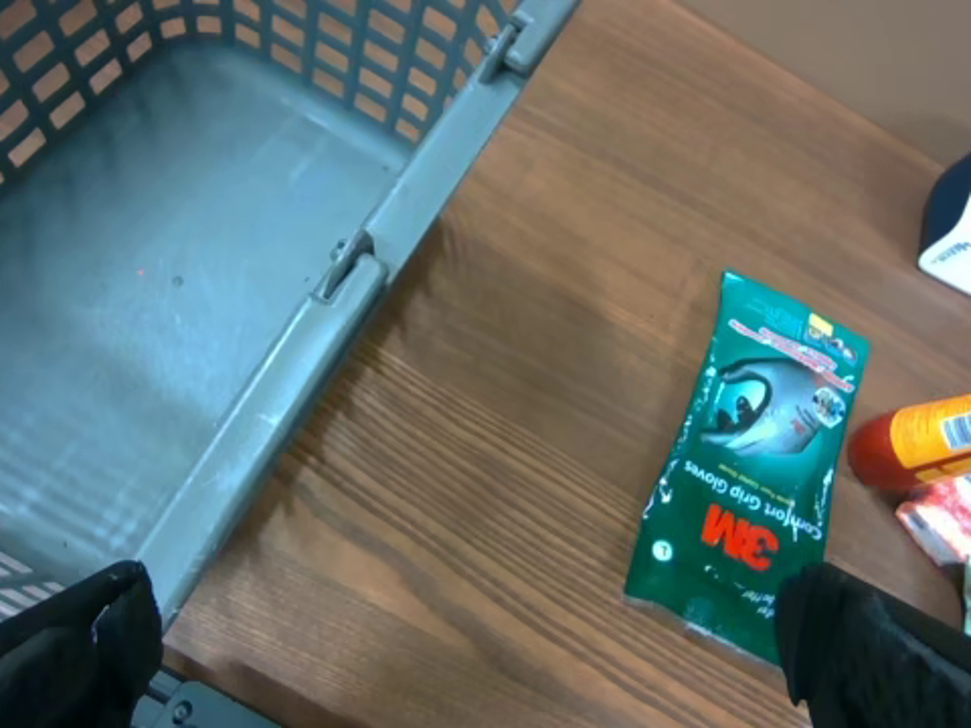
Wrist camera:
(1) If I want to set a napkin beside the green pouch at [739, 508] on the side away from the sauce bottle at [935, 441], which side of the green pouch is that in the image, right or left? Format: JSON
Solution: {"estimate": "left"}
(2) For a person facing the camera, which one is on their right, the green pouch or the sauce bottle at [935, 441]? Format: JSON
Solution: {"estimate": "the green pouch"}
